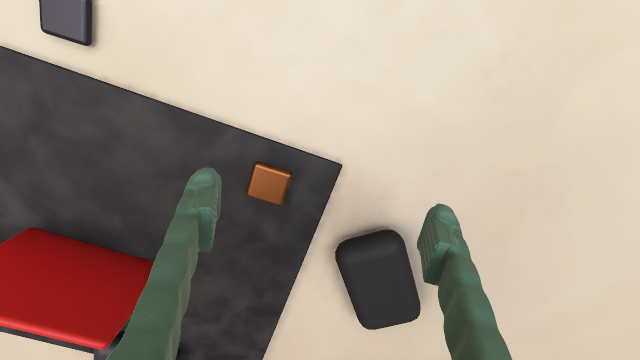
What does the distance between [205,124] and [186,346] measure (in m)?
0.263

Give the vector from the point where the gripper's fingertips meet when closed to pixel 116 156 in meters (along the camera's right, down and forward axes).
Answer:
(-0.175, -0.038, 0.071)

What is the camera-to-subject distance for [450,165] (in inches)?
9.83

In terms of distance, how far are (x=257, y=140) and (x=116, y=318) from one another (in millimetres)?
176

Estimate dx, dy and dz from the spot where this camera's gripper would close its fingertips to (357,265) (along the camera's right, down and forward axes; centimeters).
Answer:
(3.1, 5.7, 7.9)

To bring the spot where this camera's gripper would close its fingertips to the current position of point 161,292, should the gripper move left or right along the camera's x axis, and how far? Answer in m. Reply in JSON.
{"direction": "left", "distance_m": 0.049}

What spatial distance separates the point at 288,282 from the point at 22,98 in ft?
0.892

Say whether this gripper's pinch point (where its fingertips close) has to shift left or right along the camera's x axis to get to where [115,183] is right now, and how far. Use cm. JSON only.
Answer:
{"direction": "left", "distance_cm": 18.2}

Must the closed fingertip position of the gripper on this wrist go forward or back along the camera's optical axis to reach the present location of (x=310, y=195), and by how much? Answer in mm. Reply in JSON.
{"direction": "forward", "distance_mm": 82}

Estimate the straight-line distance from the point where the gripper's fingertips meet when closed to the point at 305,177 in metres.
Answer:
0.080

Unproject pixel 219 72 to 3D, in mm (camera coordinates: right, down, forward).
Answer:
(-77, -83, 224)

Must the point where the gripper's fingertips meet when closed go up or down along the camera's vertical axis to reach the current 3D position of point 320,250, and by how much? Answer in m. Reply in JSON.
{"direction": "down", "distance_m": 0.051}

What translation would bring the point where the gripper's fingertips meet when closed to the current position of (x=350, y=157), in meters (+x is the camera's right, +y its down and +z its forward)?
(0.024, -0.037, 0.072)

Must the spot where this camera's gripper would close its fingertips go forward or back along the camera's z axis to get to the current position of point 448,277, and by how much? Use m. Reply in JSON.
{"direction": "back", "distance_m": 0.050}

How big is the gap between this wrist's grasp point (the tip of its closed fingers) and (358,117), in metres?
0.095

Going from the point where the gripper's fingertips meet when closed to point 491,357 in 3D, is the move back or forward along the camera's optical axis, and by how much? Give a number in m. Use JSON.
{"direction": "back", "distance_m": 0.091}

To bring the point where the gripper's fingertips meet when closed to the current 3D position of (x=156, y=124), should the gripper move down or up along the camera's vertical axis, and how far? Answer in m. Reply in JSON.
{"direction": "up", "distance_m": 0.063}

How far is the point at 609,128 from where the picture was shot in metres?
0.235

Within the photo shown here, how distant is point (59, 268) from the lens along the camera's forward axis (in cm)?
24.5

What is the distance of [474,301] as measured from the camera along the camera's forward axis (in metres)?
0.106
